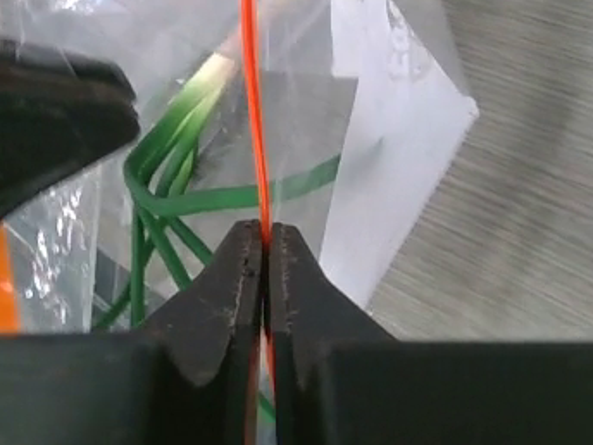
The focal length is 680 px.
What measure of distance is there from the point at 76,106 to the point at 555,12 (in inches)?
8.03

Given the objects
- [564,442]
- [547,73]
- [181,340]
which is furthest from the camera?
[547,73]

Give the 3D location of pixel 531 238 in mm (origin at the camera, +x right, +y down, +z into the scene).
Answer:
(94, 6, 272)

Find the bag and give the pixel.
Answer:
(388, 76)

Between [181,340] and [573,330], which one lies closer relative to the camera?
[181,340]

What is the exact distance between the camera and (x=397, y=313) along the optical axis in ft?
1.008

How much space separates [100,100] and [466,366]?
0.370 feet

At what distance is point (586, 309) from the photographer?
26.4 cm

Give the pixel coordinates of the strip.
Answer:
(249, 6)

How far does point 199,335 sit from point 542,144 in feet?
0.712

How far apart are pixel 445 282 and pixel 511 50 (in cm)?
10.0

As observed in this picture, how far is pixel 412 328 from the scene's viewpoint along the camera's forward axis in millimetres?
304

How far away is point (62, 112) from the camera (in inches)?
5.03

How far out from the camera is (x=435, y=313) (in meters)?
0.298

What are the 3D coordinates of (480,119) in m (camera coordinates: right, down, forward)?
(0.076, -0.043, 0.279)

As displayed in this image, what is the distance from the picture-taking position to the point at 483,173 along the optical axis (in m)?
0.281

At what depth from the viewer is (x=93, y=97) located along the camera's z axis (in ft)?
0.431

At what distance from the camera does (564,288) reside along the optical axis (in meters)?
0.268

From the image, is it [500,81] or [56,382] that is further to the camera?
[500,81]
